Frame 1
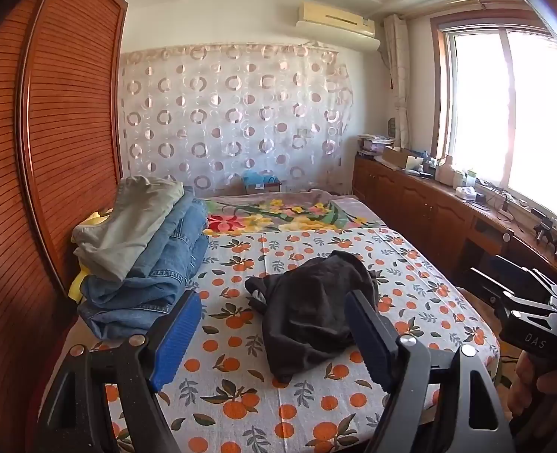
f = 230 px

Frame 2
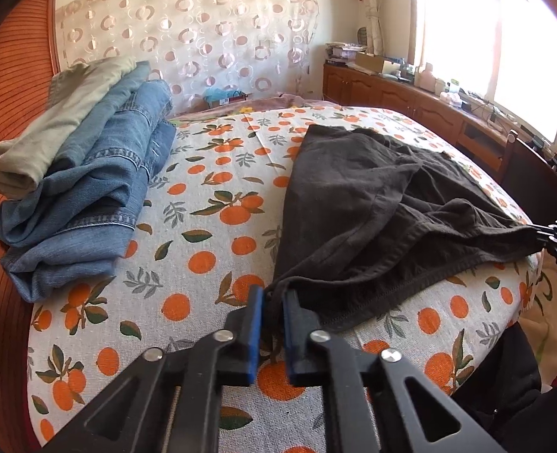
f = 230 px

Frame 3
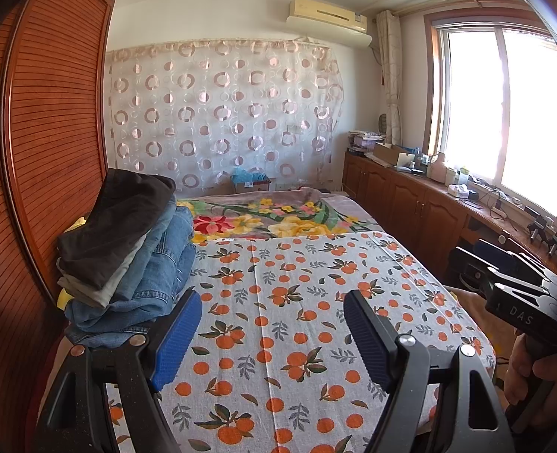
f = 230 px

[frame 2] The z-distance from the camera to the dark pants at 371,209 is 16.5 centimetres.
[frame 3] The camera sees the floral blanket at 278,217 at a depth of 128.5 centimetres.
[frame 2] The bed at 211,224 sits 19.5 centimetres from the camera.
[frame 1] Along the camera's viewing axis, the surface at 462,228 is 113.6 centimetres out.
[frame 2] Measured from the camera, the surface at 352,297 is 14.1 centimetres away.
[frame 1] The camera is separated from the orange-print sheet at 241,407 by 20.0 centimetres.
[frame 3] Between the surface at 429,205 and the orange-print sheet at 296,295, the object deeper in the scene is the surface at 429,205.
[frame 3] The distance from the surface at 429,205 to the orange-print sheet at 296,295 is 145.1 centimetres.
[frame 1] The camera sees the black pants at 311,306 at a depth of 30.8 centimetres.
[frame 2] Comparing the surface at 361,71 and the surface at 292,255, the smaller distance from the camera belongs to the surface at 292,255.
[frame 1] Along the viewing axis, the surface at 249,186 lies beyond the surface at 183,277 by 178.2 centimetres.
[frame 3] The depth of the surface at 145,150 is 180.1 centimetres.
